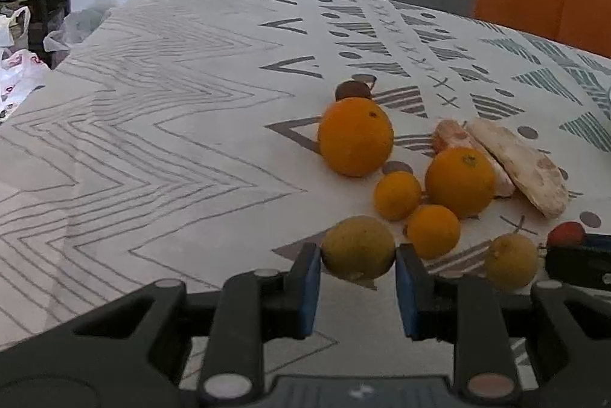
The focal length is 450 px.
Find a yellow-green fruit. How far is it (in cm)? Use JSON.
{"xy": [357, 248], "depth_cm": 14.6}
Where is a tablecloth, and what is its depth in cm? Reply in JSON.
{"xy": [124, 138], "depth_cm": 22.0}
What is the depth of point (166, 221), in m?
0.185
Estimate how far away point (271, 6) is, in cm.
42.5
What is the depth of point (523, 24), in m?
0.782
